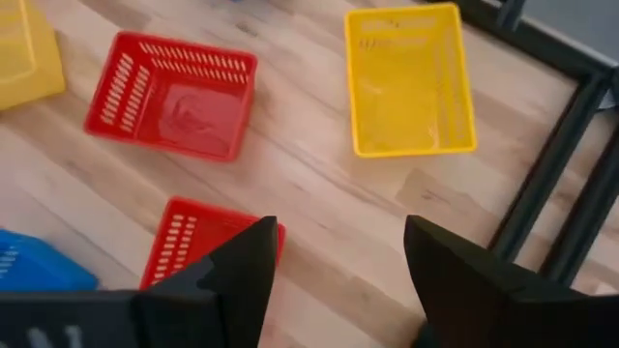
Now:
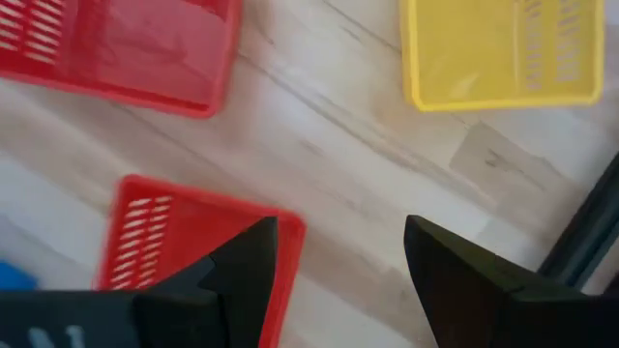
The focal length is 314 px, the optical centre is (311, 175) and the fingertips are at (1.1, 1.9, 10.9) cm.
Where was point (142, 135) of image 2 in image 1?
[183, 178]
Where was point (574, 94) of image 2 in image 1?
[464, 145]
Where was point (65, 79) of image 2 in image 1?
[137, 142]
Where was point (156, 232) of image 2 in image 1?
[185, 242]
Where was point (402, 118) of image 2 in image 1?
[359, 166]
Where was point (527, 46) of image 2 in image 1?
[440, 117]
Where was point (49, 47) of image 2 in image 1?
[132, 123]
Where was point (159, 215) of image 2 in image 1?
[189, 228]
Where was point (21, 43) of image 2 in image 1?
[117, 119]
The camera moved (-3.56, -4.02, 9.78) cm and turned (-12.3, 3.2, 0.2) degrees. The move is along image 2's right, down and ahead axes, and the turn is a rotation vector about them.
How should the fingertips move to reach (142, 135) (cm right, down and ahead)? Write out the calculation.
Same point in image 1: (183, 178)
Lens distortion: small
Corrected for the turn = (183, 178) rotated by (12.3, -3.2, -0.2) degrees = (159, 109)
Shift in y = 109 - 135 = -26 px
Pixels from centre = 109 - 175 = -66 px
Depth = (focal length × move down - pixels from centre × move ahead) / shift = (314 × (-4.02) - (-66) × 9.78) / (-26) = (-1262.28 - (-645.48)) / (-26) = -616.8 / (-26) = 23.7 cm
Right of the camera = (x - centre x) × depth / focal length = (142 - 311) × 23.7 / 314 = -12.8 cm
Down from the camera = (y - centre y) × depth / focal length = (135 - 175) × 23.7 / 314 = -3.0 cm
From the fingertips = (right, down, depth) - fingertips = (-12.8, -3.0, 23.7) - (1.1, 1.9, 10.9) = (-13.9, -4.9, 12.8) cm
Would the fingertips close on that exact spot? no
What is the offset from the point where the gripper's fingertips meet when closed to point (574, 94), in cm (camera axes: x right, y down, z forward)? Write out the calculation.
Same point in image 1: (464, 145)
Lens distortion: small
Corrected for the turn = (464, 145) rotated by (12.3, -3.2, -0.2) degrees = (449, 76)
Shift in x = 449 - 574 = -125 px
Pixels from centre = 449 - 311 = 138 px
Depth = (focal length × move right - pixels from centre × move ahead) / shift = (314 × (-3.56) - 138 × 9.78) / (-125) = (-1117.84 - 1349.64) / (-125) = -2467.48 / (-125) = 19.7 cm
Right of the camera ≈ 16.8 cm
Down from the camera ≈ -5.2 cm
From the fingertips = (right, down, depth) - fingertips = (16.8, -5.2, 19.7) - (1.1, 1.9, 10.9) = (15.7, -7.1, 8.8) cm
Would the fingertips close on that exact spot? no
